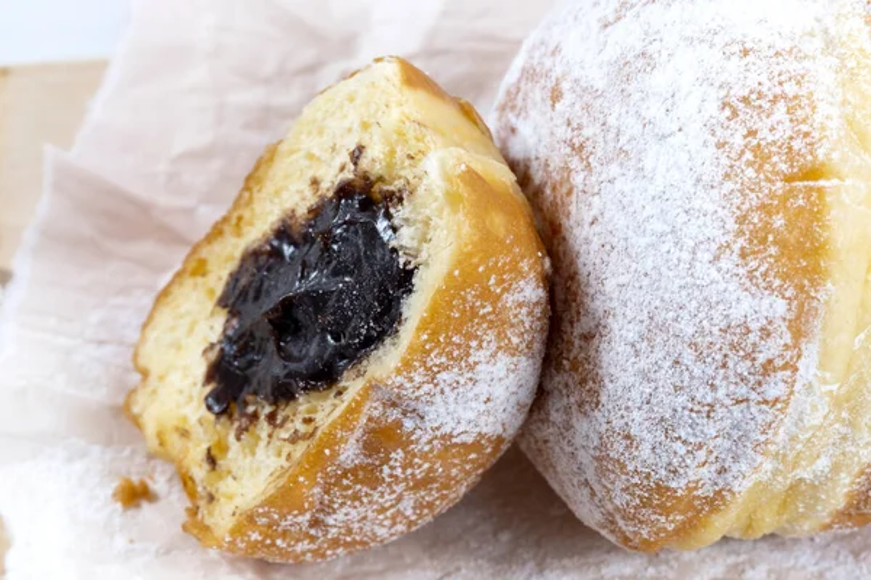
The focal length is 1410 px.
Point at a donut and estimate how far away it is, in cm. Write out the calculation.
Location: (349, 328)
Endpoints: (240, 554), (462, 102)
Apparent size = √((462 - 240)² + (554 - 102)²) = 504 px
Real size ≈ 7.7 cm
Depth = focal length × real size / apparent size = 1410 × 7.7 / 504 = 21.5 cm
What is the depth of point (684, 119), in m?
0.20
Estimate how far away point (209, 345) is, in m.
0.24
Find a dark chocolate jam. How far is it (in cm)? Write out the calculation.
Location: (308, 302)
Endpoints: (215, 412), (386, 200)
Apparent size = √((386 - 215)² + (412 - 200)²) = 272 px
Real size ≈ 4.2 cm
Depth = focal length × real size / apparent size = 1410 × 4.2 / 272 = 21.8 cm
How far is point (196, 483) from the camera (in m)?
0.23
